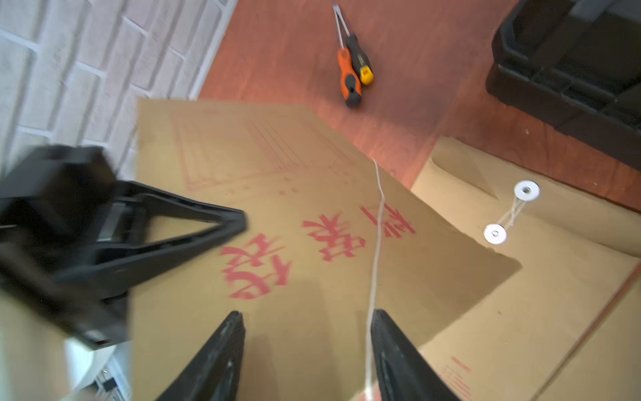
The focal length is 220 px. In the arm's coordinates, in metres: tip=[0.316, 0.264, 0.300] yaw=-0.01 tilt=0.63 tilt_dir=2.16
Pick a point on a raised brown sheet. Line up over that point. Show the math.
Raised brown sheet: at (311, 208)
Spot straight below the gripper: (335, 294)
Gap right in the picture ~ -0.031 m
Gap up in the picture ~ 0.046 m
Picture right, in the arm's axes = (cos(yaw), sin(yaw)) = (cos(-0.01), sin(-0.01)) = (1.000, -0.010)
Picture up, in the arm's axes = (-sin(yaw), cos(yaw)) = (0.010, 1.000)
Move = gap right * picture right + gap up * picture up = -0.031 * (1.000, -0.010) + 0.046 * (0.010, 1.000) = (-0.031, 0.046) m
Goal = tip + move = (0.316, 0.264) + (-0.031, 0.046) = (0.285, 0.310) m
Distance to move = sqrt((-0.031)**2 + 0.046**2) = 0.055 m
Already lined up (within 0.02 m)? 0.055 >= 0.02, so no
